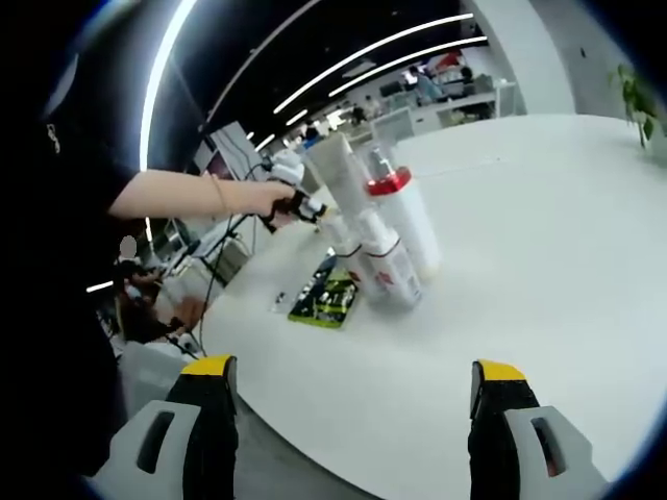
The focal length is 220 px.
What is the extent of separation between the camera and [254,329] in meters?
0.35

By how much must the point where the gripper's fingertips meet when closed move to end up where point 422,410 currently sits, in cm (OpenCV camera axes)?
(5.1, 6.8, 1.0)

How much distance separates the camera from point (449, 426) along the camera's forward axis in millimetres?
116

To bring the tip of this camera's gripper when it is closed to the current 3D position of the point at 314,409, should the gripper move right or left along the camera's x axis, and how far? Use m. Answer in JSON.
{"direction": "left", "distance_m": 0.043}

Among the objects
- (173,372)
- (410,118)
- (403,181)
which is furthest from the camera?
(410,118)

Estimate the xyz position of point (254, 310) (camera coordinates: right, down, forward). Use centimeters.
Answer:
(-17.9, 10.4, 39.8)

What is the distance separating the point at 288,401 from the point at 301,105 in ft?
17.54

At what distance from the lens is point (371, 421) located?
0.15 metres

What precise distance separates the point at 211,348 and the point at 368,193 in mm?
432

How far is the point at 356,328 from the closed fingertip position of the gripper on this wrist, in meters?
0.12

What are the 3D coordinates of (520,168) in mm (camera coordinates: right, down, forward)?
(354, -183, 313)

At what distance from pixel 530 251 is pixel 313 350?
0.29 meters

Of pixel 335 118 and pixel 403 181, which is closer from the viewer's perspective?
pixel 403 181

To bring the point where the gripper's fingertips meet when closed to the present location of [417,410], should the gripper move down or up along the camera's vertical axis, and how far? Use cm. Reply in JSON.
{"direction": "down", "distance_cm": 6.9}

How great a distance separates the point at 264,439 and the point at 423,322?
229mm

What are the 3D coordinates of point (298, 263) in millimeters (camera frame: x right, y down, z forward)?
(-100, 10, 460)

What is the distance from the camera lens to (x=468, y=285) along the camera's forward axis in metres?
0.21

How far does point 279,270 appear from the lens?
1.581ft

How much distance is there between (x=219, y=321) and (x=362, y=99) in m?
5.16

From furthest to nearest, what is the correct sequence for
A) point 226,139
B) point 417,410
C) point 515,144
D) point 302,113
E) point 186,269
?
point 302,113 → point 226,139 → point 186,269 → point 515,144 → point 417,410

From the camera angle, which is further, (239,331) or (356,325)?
(239,331)

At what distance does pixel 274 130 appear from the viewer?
14.069 ft

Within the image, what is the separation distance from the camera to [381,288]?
0.24 metres

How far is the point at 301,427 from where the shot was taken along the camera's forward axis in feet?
0.56

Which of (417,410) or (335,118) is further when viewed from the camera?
(335,118)

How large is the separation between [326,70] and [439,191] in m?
5.10

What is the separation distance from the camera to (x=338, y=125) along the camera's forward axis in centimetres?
424.4
